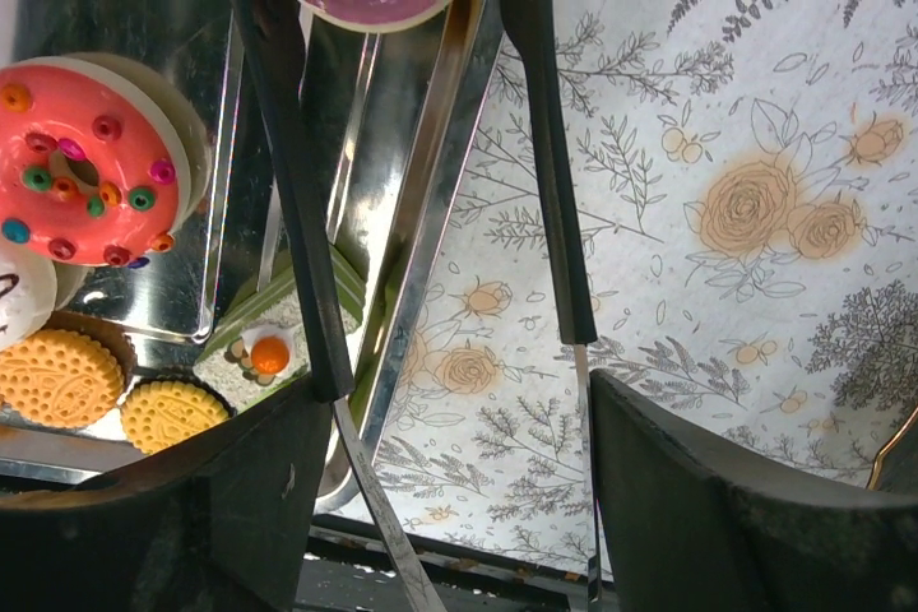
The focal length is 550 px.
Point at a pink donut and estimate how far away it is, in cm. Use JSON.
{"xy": [69, 166], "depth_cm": 18.6}
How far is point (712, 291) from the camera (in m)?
0.25
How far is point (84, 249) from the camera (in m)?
0.18
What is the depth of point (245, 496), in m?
0.09
